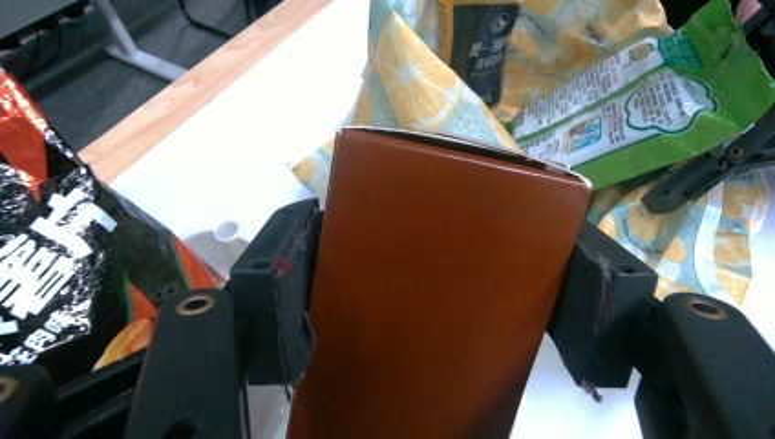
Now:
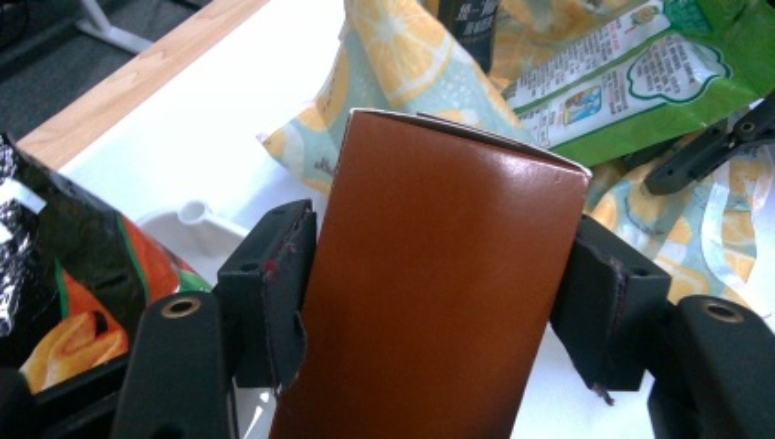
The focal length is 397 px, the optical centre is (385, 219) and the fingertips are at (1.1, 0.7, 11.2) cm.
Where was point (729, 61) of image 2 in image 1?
[717, 95]
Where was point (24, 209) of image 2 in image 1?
[101, 228]
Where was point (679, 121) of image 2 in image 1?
[672, 150]
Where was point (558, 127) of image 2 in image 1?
[562, 154]
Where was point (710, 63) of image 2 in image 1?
[699, 97]
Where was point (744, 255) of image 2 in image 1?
[741, 275]
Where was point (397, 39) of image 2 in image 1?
[415, 83]
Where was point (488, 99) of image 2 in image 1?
[495, 134]
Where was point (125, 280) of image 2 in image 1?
[176, 291]
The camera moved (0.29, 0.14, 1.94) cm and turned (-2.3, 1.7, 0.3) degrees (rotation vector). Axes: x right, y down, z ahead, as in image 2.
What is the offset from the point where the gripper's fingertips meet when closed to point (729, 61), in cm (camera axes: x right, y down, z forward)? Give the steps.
Match in image 1: (717, 95)
Lens distortion: small
With the camera's turn undone = (717, 95) rotated by (2.3, -1.7, -0.3) degrees = (701, 79)
Disparity in x = 701 − 729 = -28 px
Pixels from centre = 701 − 385 = 316 px
Depth = (focal length × move right − pixels from centre × move ahead) / disparity = (397 × 0.29 − 316 × 1.94) / (-28) = (115.13 − 613.04) / (-28) = -497.91 / (-28) = 17.8 cm
Right of the camera ≈ 15.6 cm
Down from the camera ≈ -7.1 cm
Offset = (right, down, depth) − fingertips = (15.6, -7.1, 17.8) − (1.1, 0.7, 11.2) = (14.5, -7.8, 6.6) cm
Would the fingertips close on that exact spot? no
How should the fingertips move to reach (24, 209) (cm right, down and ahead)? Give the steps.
Match in image 1: (101, 228)
Lens distortion: small
With the camera's turn undone = (101, 228) rotated by (2.3, -1.7, -0.3) degrees = (83, 214)
Disparity in x = 83 − 24 = 59 px
Pixels from centre = 83 − 385 = -302 px
Depth = (focal length × move right − pixels from centre × move ahead) / disparity = (397 × 0.29 − (-302) × 1.94) / 59 = (115.13 − (-585.88)) / 59 = 701.01 / 59 = 11.9 cm
Right of the camera = (x − centre x) × depth / focal length = (24 − 385) × 11.9 / 397 = -10.8 cm
Down from the camera = (y − centre y) × depth / focal length = (209 − 219) × 11.9 / 397 = -0.3 cm
Offset = (right, down, depth) − fingertips = (-10.8, -0.3, 11.9) − (1.1, 0.7, 11.2) = (-11.9, -1.0, 0.7) cm
Would the fingertips close on that exact spot? no
